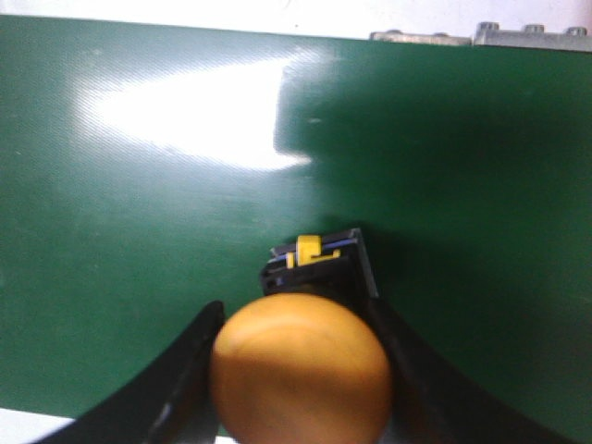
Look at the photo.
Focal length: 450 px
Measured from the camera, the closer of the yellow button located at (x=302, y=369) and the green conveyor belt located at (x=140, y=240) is the yellow button.
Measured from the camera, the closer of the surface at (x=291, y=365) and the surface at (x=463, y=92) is the surface at (x=291, y=365).
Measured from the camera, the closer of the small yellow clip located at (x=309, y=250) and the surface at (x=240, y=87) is the small yellow clip located at (x=309, y=250).
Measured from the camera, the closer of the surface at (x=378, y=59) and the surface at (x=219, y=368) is the surface at (x=219, y=368).
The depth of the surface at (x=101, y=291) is 0.169 m.
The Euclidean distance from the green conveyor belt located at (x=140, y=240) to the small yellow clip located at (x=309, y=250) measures 0.072 m.
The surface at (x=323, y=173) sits 0.157 m from the camera.
